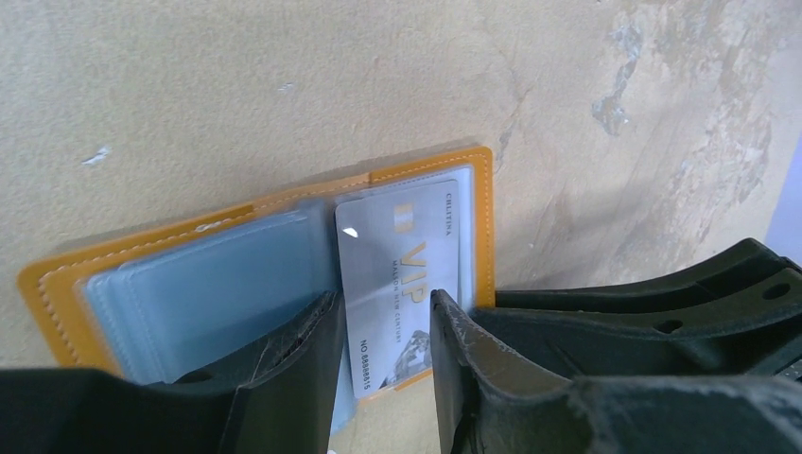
How far off are the gripper fingertips from the grey credit card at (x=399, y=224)? Roughly is fine.
Answer:
1 in.
